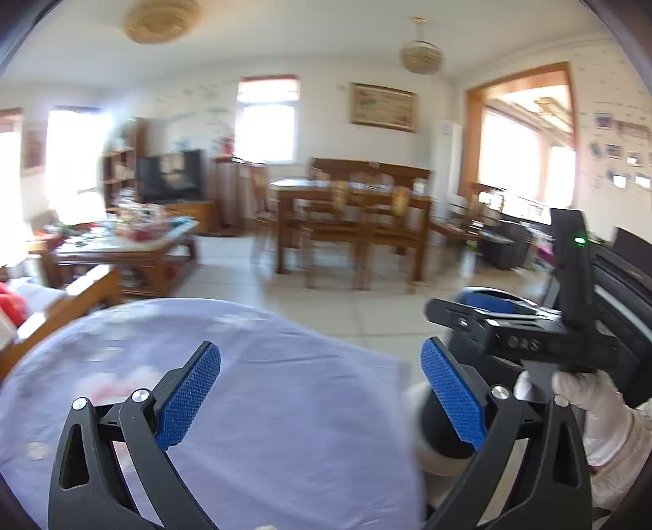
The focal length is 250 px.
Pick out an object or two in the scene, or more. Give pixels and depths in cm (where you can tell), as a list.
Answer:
- dark piano (628, 277)
- lavender flowered cloth (285, 407): 20.3 cm
- bin (441, 427)

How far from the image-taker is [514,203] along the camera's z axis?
3016 millimetres

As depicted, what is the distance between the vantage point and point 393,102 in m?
2.946

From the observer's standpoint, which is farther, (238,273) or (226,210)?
(226,210)

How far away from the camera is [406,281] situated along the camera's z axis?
2197 millimetres

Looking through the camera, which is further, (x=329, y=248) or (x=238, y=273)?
(x=329, y=248)

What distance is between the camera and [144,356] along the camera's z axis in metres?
0.238

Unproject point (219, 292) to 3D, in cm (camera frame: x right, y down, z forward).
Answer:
(-77.1, 13.5, 183.1)

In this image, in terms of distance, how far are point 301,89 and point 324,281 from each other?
2.802 meters

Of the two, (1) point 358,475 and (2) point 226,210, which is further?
(2) point 226,210

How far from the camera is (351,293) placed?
1945 millimetres

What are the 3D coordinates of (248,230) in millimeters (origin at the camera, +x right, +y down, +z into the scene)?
(-1013, -631, 3427)

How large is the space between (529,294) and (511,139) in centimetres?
286.1

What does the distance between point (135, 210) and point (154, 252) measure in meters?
0.843

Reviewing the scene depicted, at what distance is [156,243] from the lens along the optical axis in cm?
154.2

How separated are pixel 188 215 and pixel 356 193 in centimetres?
245.6

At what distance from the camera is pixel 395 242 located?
1951mm

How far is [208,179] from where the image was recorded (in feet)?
10.156
